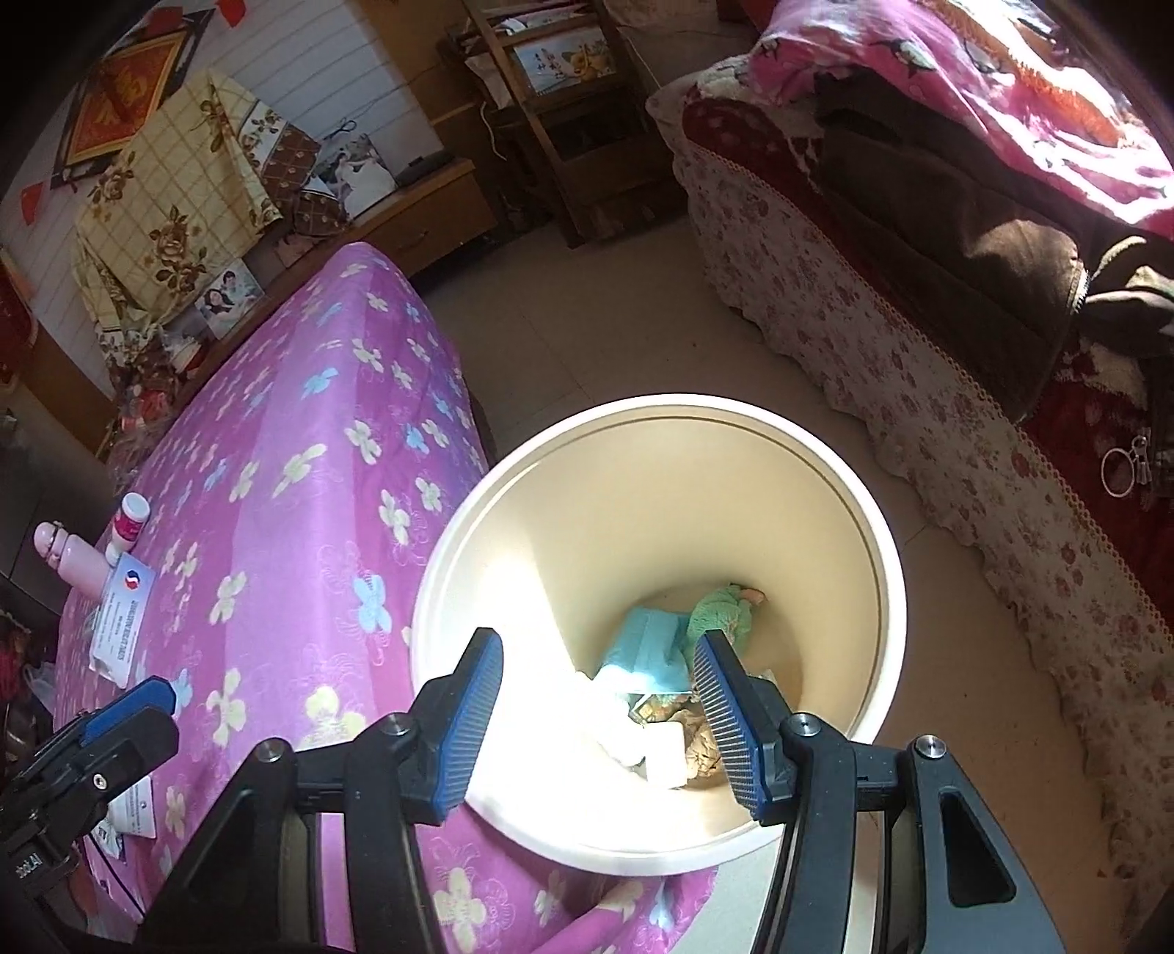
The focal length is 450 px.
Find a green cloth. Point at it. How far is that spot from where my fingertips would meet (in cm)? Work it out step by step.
Where the fingertips would meet: at (598, 642), depth ≈ 12.9 cm
Green cloth: at (723, 610), depth ≈ 39.2 cm
Ahead = object depth - fingertip depth = 39.2 - 12.9 = 26.3 cm
Right of the fingertips ≈ 11.6 cm
Down from the fingertips ≈ 4.8 cm
Distance = √(ahead² + right² + down²) = √(26.3² + 11.6² + 4.8²) = 29.1 cm
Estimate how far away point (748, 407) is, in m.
0.247
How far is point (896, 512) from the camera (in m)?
0.520
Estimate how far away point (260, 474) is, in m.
0.254
